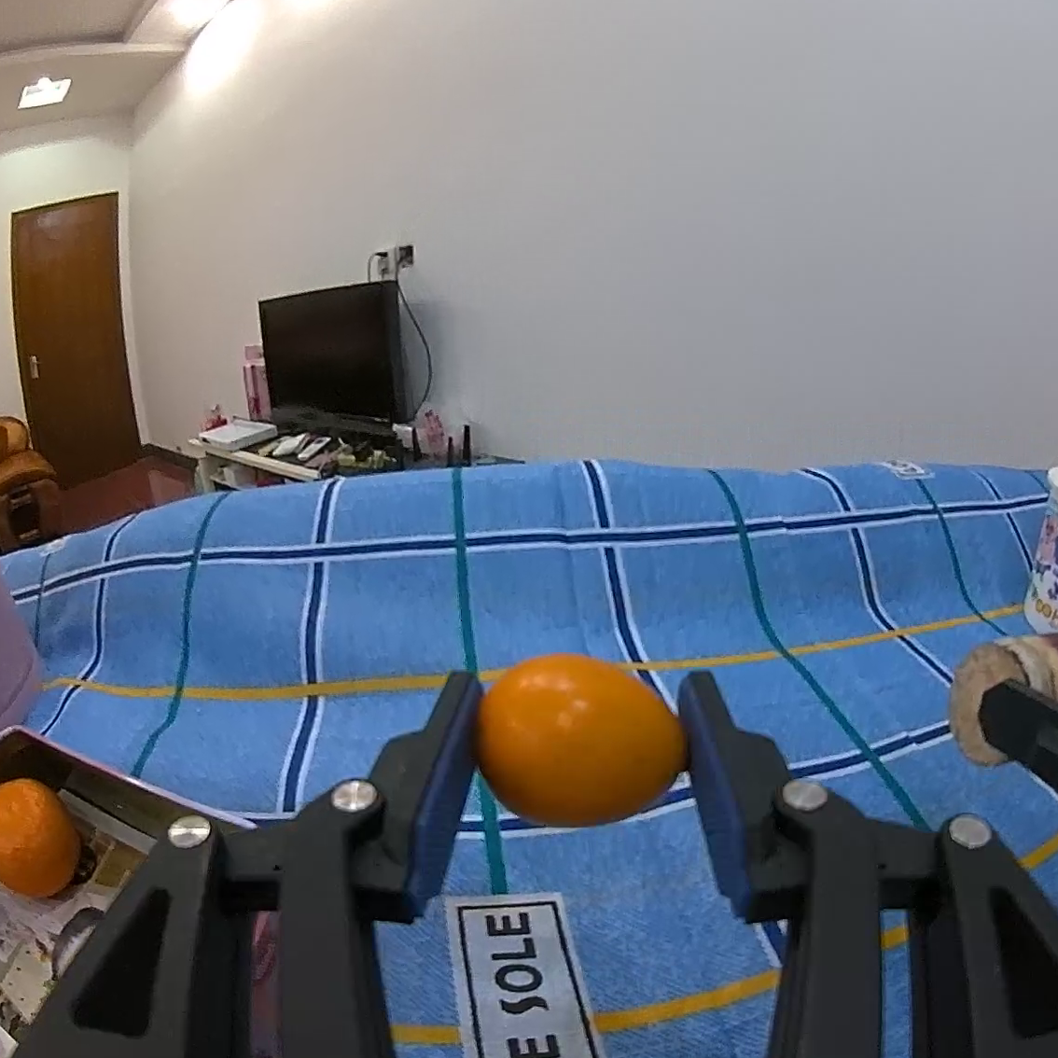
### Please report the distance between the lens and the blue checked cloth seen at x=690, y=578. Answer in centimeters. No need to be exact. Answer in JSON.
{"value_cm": 30}

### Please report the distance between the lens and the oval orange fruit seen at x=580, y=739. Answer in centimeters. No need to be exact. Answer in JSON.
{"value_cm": 9}

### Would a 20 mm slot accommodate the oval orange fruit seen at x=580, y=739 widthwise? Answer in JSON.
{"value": false}

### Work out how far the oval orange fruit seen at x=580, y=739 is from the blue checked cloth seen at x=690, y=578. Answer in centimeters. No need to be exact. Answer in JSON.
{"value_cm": 22}

